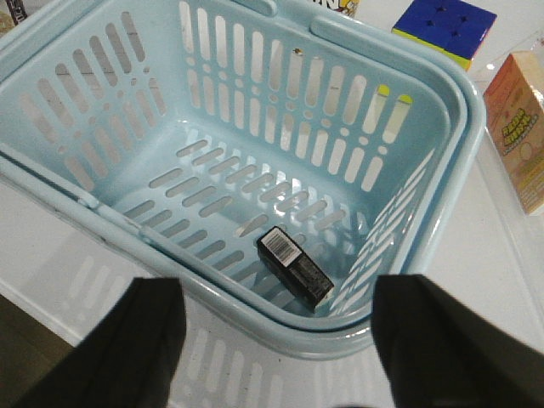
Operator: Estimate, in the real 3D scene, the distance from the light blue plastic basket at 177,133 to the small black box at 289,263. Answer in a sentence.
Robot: It comes to 21.8 cm.
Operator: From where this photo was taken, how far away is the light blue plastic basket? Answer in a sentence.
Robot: It's 47.7 cm away.
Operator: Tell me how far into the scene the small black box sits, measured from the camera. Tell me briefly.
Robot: Looks like 34.8 cm.
